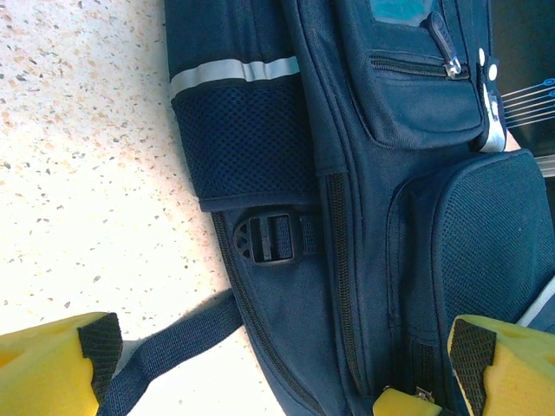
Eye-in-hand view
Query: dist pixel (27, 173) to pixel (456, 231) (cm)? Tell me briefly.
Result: The distance from pixel (27, 173) to pixel (456, 231) is 22.9 cm.
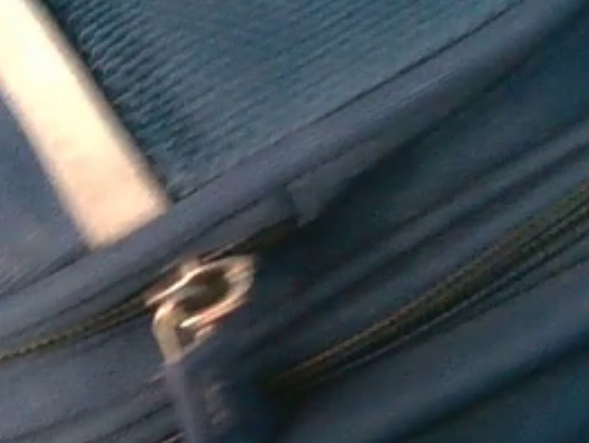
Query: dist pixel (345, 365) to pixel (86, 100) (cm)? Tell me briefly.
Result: The distance from pixel (345, 365) to pixel (86, 100) is 5.2 cm.
